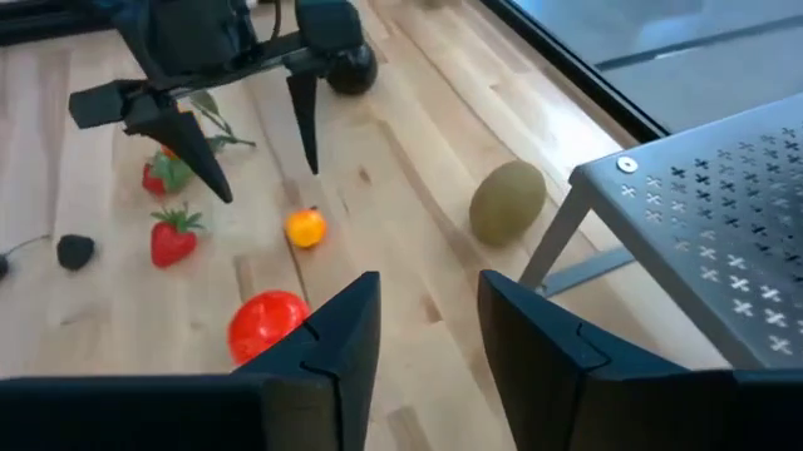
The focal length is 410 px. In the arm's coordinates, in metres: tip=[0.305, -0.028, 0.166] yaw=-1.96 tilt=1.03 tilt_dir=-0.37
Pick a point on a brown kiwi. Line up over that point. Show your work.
Brown kiwi: pixel (508, 198)
Spot straight below the gripper: (426, 435)
Gap right in the image ≈ 0.068 m
Gap up in the image ≈ 0.154 m
Image right, in the arm's axes = (cos(yaw), sin(yaw)) = (cos(-1.96), sin(-1.96)) = (-0.379, -0.925)
Image up, in the arm's axes = (-sin(yaw), cos(yaw)) = (0.925, -0.379)
Move = gap right × image right + gap up × image up = 0.068 × (-0.379, -0.925) + 0.154 × (0.925, -0.379) = (0.117, -0.121) m
Target = tip + move = (0.305, -0.028) + (0.117, -0.121) = (0.422, -0.149) m
Distance to move = √(0.117² + (-0.121)²) = 0.168 m
Lined up before the move (within 0.02 m)? 0.168 ≥ 0.02, so no
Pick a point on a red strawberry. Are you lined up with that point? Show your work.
Red strawberry: pixel (173, 239)
Spot straight below the gripper: (426, 435)
Gap right in the image ≈ -0.183 m
Gap up in the image ≈ 0.125 m
Image right, in the arm's axes = (cos(yaw), sin(yaw)) = (cos(-1.96), sin(-1.96)) = (-0.379, -0.925)
Image up, in the arm's axes = (-sin(yaw), cos(yaw)) = (0.925, -0.379)
Move = gap right × image right + gap up × image up = -0.183 × (-0.379, -0.925) + 0.125 × (0.925, -0.379) = (0.185, 0.122) m
Target = tip + move = (0.305, -0.028) + (0.185, 0.122) = (0.490, 0.094) m
Distance to move = √(0.185² + 0.122²) = 0.222 m
Lined up (within 0.02 m)? 0.222 ≥ 0.02, so no
